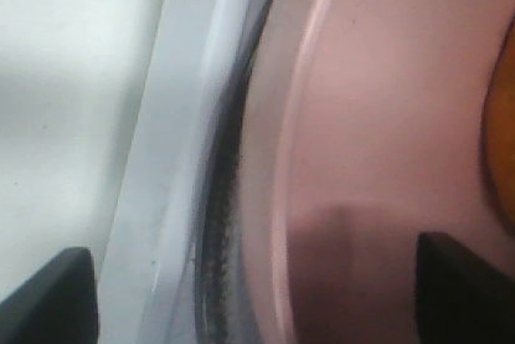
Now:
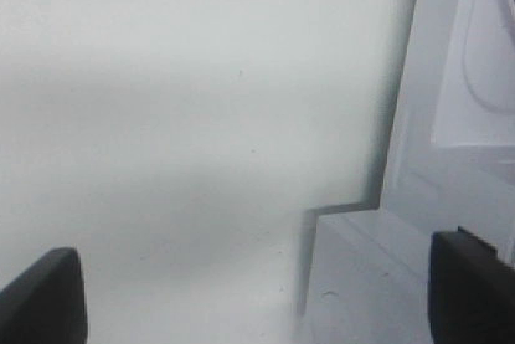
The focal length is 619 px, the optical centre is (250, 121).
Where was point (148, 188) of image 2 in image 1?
out of view
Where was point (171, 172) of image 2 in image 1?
out of view
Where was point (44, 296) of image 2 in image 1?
on the gripper
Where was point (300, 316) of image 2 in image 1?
out of view
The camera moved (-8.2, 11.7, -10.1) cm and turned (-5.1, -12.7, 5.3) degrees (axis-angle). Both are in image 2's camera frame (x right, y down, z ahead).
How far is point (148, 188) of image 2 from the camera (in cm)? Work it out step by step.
In image 1: out of view, so can't triangulate
Estimated depth ≈ 28.7 cm
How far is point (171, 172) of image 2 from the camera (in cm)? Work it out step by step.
In image 1: out of view, so can't triangulate
Estimated depth ≈ 28.9 cm
